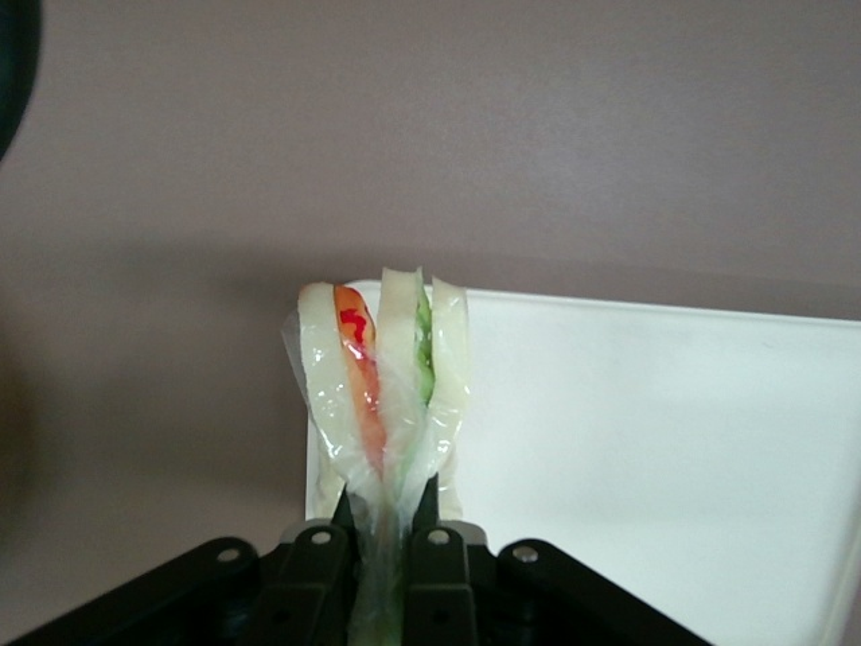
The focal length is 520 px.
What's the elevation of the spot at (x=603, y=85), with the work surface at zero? 0.0 in
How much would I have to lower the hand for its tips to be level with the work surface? 6.4 in
